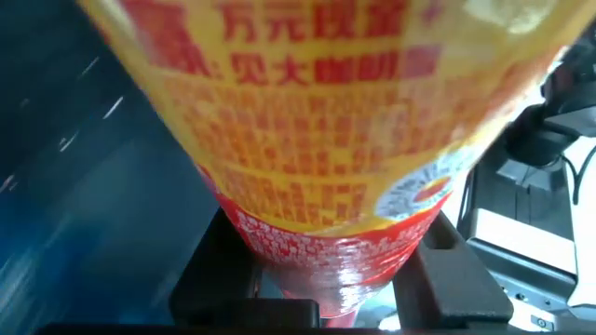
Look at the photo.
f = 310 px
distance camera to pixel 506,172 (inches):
16.1
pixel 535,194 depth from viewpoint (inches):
15.6
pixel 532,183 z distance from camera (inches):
15.8
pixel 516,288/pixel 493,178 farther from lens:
pixel 493,178
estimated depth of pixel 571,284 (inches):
13.0
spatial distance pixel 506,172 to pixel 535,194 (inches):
1.7
